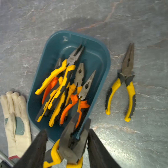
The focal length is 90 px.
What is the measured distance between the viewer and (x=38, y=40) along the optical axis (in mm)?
305

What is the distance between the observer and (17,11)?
0.329 meters

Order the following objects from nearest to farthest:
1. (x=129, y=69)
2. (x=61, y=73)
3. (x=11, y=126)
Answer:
(x=129, y=69)
(x=61, y=73)
(x=11, y=126)

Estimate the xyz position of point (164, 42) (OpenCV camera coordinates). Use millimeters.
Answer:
(161, -80, 229)

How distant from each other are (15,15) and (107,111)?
47.1 centimetres

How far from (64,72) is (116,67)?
0.130 m

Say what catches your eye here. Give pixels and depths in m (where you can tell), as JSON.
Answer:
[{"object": "work glove", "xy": [14, 113], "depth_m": 0.330}, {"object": "storage box", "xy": [94, 47]}, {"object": "loose pliers", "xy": [125, 81], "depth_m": 0.236}]

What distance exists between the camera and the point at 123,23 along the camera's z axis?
0.245 meters

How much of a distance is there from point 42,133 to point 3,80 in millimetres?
427

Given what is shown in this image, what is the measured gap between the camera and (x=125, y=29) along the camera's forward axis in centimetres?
24.4

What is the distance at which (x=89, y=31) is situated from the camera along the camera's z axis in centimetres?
26.3

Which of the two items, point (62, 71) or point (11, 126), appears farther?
point (11, 126)

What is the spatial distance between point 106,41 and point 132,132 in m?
0.213

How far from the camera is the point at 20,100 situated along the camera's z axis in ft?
1.019

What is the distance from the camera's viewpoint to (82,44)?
0.243 m

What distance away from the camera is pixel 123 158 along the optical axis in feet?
0.831

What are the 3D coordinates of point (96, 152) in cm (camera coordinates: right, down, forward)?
(0.8, 4.6, 7.2)

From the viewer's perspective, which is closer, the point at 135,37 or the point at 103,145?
the point at 103,145
